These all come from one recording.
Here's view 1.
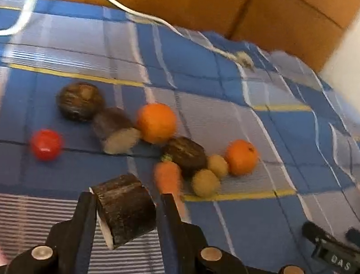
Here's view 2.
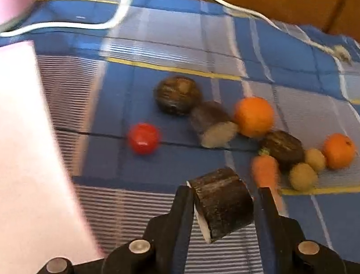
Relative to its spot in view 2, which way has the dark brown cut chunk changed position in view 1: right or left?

left

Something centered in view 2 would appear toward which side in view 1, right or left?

left

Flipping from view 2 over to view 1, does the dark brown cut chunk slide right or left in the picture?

left

